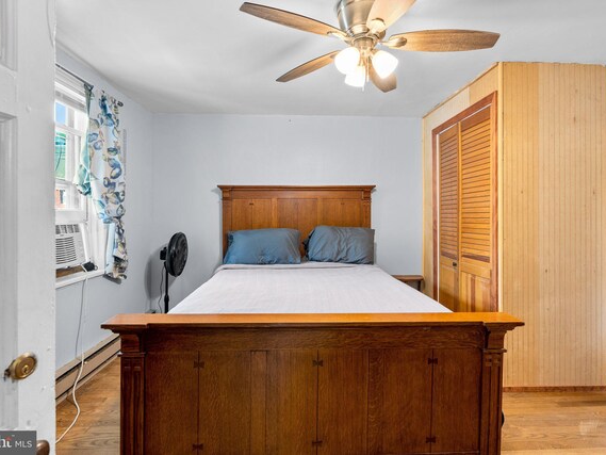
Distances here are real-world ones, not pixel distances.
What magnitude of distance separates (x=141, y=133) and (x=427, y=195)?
3039 mm

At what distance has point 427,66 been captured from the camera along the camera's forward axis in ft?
8.42

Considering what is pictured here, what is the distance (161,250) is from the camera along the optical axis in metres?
3.63

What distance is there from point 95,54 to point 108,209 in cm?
109

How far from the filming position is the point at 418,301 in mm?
2116

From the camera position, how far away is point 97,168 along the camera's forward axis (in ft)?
8.65

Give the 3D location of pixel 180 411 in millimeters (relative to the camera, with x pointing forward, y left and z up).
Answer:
(1548, 538, -811)

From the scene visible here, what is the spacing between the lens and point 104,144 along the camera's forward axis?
2.80 m

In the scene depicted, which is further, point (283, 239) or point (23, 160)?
point (283, 239)

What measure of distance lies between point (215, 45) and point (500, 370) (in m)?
2.42

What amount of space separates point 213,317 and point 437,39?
170 centimetres

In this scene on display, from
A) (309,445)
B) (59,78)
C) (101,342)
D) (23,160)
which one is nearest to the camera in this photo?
(23,160)

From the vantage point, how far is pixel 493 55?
7.86ft

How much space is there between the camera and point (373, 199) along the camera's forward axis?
3.88 m

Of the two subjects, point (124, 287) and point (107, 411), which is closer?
point (107, 411)

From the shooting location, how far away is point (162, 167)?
378 centimetres

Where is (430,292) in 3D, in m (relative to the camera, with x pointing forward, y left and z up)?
(3.73, -1.36, -0.69)

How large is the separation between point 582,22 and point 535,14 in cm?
32

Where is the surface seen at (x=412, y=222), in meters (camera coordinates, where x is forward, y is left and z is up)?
(3.92, -1.22, 0.06)

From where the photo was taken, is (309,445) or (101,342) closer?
(309,445)

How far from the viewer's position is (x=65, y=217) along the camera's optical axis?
250 centimetres

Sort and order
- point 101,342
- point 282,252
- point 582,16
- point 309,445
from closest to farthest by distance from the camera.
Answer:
point 309,445 < point 582,16 < point 101,342 < point 282,252

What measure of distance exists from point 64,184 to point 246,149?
1.76 meters
